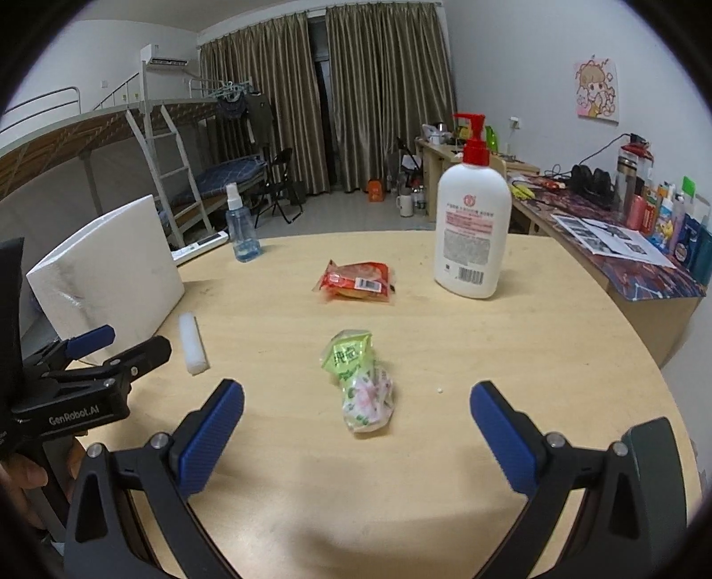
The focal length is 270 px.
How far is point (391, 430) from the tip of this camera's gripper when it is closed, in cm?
7.8

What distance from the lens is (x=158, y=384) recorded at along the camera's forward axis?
0.720 ft

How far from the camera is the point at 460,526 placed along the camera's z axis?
4.57 inches

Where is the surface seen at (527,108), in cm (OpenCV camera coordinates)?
(106.8, -121.6, 111.5)

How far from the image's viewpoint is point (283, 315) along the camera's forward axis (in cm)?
29.7

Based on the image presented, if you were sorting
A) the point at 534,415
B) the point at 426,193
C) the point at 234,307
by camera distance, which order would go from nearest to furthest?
the point at 534,415 < the point at 234,307 < the point at 426,193

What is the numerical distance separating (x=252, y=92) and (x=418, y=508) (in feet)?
12.57

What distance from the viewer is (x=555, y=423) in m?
0.16

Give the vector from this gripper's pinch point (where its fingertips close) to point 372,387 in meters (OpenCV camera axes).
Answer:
(0.010, 0.019, 0.047)

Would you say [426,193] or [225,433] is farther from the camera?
[426,193]

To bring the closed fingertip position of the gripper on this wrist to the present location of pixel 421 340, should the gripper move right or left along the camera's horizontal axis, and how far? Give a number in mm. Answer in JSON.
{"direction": "right", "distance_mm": 60}

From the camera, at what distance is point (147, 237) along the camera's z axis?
266mm

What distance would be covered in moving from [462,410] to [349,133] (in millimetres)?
3484

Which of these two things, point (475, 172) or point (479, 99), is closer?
point (475, 172)

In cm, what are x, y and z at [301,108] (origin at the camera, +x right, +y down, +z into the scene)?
(-69.0, -244.9, 273.1)

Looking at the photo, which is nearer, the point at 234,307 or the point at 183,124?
the point at 234,307

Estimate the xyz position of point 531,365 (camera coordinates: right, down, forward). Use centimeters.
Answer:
(15.9, 5.6, 20.7)

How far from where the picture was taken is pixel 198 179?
2707 millimetres

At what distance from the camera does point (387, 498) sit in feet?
0.46

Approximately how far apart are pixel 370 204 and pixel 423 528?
3070 mm

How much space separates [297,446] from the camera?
17.4 cm

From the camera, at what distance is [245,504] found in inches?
5.32

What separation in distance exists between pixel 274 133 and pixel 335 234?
3391mm

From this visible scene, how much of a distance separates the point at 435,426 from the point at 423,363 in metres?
0.06

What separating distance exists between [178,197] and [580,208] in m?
3.48

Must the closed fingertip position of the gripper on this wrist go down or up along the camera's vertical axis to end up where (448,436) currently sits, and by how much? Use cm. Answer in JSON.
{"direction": "down", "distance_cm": 5.8}

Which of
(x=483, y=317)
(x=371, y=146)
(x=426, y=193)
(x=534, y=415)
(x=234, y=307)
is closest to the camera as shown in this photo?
(x=534, y=415)
